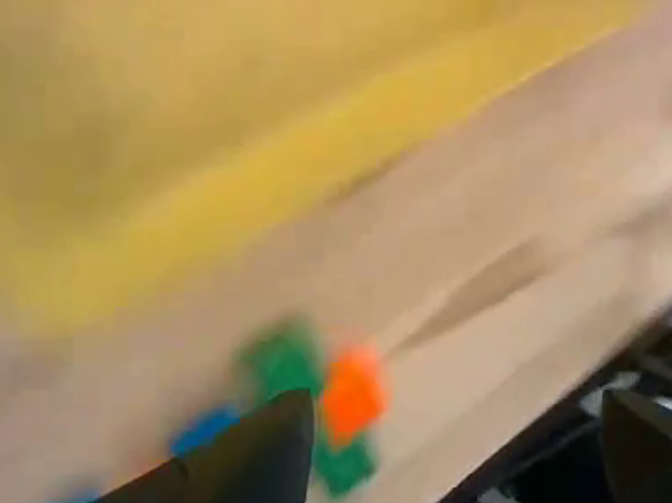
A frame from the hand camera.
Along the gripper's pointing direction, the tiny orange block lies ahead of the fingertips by 6.1 inches.
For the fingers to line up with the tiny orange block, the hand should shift 1.5 inches left.
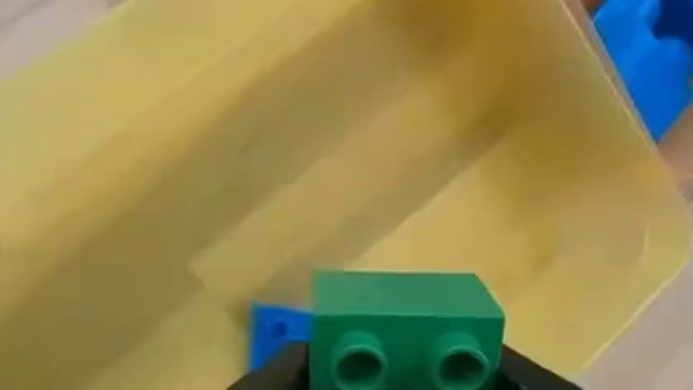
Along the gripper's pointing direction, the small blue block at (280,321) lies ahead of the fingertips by 3.5 inches.
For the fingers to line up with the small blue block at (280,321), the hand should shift 1.4 inches left.
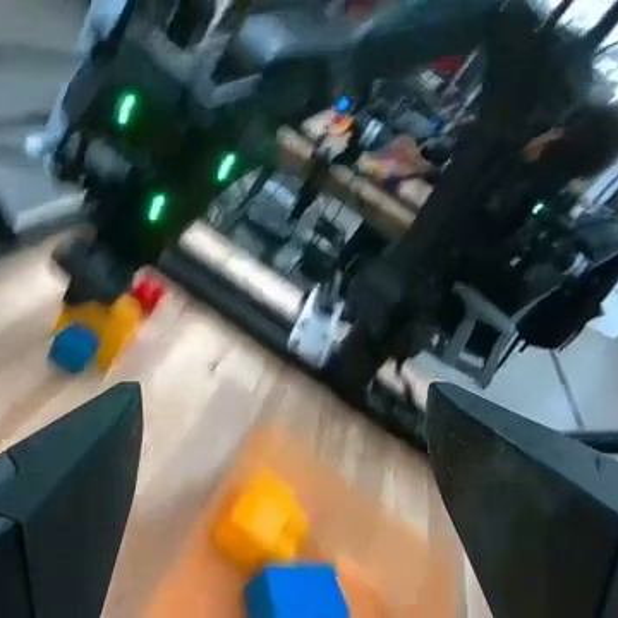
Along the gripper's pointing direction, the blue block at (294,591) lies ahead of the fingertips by 7.5 inches.
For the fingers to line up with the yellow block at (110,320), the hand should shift 4.8 inches left.
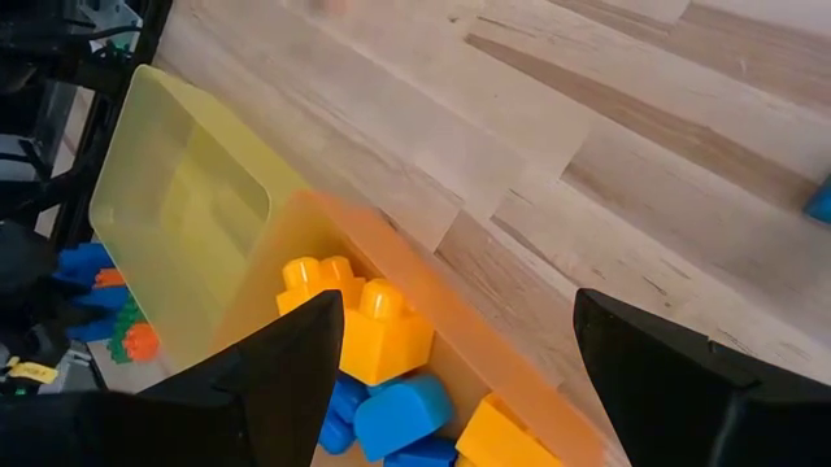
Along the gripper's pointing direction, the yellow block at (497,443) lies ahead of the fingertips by 3.3 inches.
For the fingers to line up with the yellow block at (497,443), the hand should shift 1.2 inches right.
